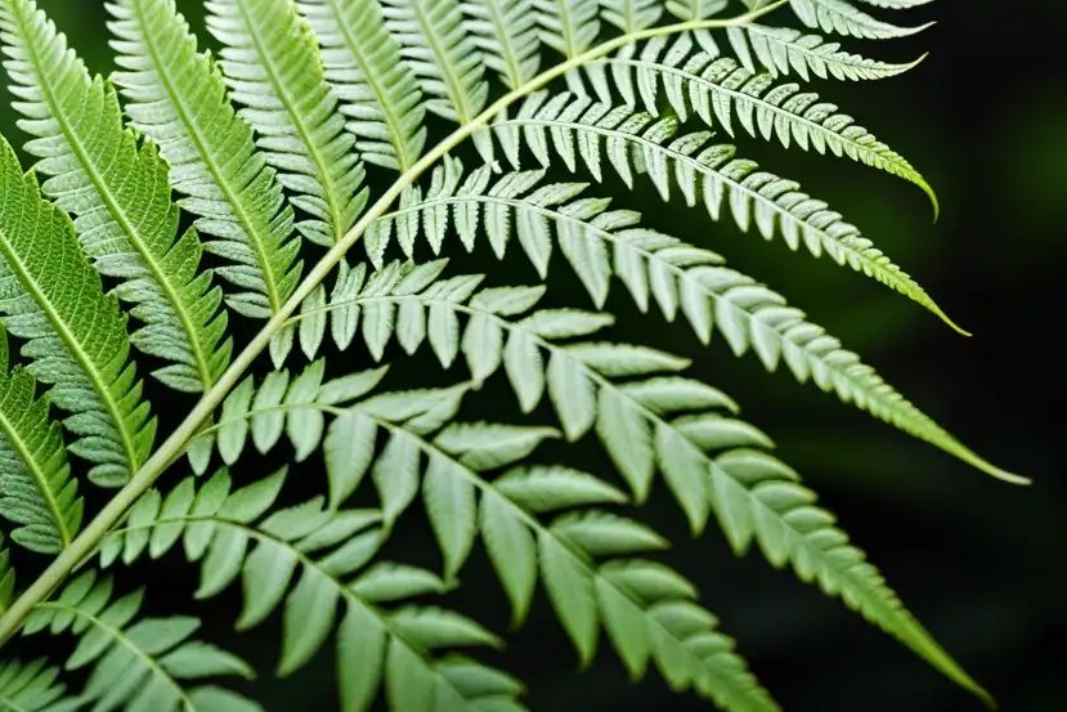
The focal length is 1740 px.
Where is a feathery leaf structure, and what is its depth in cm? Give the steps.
Pixel: (615, 415)
Endpoints: (341, 282), (978, 689)
Size in the image = sqrt((978 - 341)**2 + (689 - 282)**2) = 756 px
True size ~ 16.1 cm
Distance from the camera = focal length * true size / size in the image = 1740 * 16.1 / 756 = 37.1 cm
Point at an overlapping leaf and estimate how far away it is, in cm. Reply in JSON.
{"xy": [27, 264], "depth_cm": 40.6}
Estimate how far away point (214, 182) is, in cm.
41.6
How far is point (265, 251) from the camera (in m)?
0.418
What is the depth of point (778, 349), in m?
0.376
